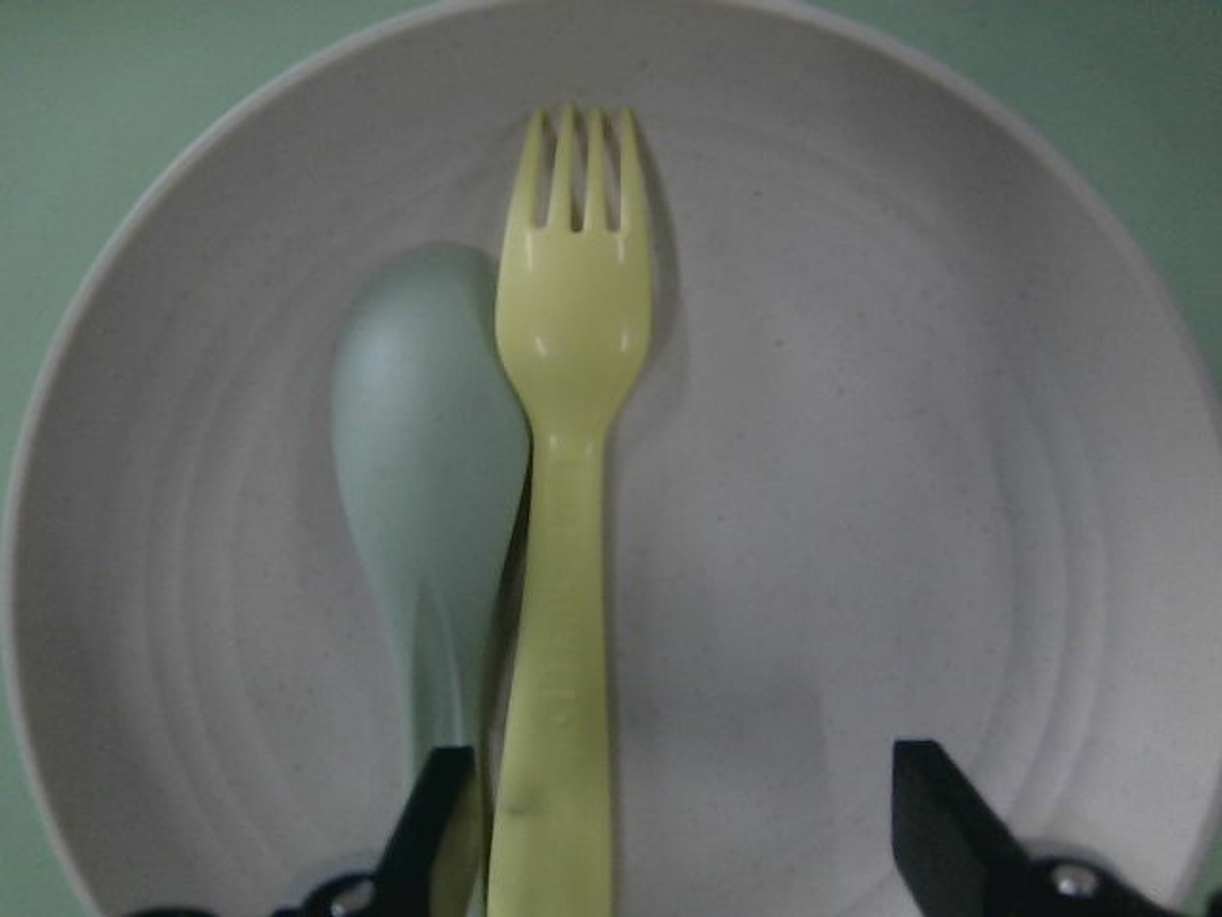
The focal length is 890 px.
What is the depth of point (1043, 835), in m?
0.159
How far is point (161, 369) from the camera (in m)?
0.154
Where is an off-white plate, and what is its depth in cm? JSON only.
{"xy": [919, 469], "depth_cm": 16.2}
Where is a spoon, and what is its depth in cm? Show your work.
Pixel: (430, 440)
Endpoints: (394, 259), (482, 709)
Size in pixels = √((482 - 394)² + (709 - 259)²) = 459 px
Real size ≈ 8.5 cm
Distance = focal length × real size / size in pixels = 890 × 8.5 / 459 = 16.5 cm
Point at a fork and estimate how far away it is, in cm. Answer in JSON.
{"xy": [575, 276], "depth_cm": 15.3}
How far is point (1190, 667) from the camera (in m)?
0.143
